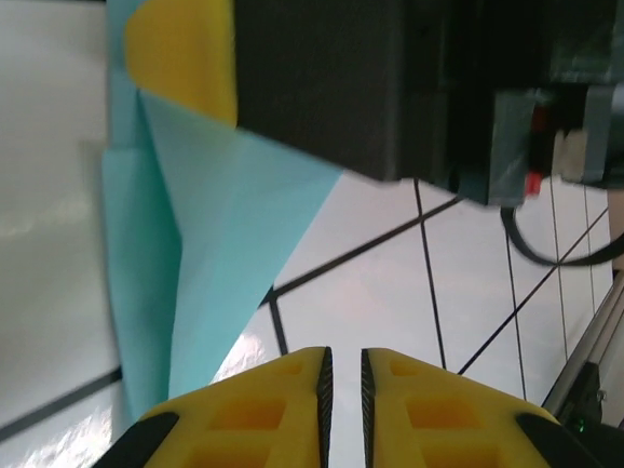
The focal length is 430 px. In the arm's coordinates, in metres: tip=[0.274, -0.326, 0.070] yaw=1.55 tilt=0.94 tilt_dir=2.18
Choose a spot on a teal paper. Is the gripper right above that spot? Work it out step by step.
Teal paper: pixel (209, 205)
Spot straight below the gripper: (203, 323)
Error right in the image ≈ 0.002 m
Error up in the image ≈ 0.037 m
Image right, in the arm's axes = (cos(yaw), sin(yaw)) = (cos(1.55), sin(1.55)) = (0.021, 1.000)
Image up, in the arm's axes = (-sin(yaw), cos(yaw)) = (-1.000, 0.021)
Move = error right × image right + error up × image up = 0.002 × (0.021, 1.000) + 0.037 × (-1.000, 0.021) = (-0.037, 0.003) m
New position = tip + move = (0.274, -0.326) + (-0.037, 0.003) = (0.237, -0.323) m
Length of the move = √((-0.037)² + 0.003²) = 0.037 m
Lined up (within 0.02 m)? 0.037 ≥ 0.02, so no
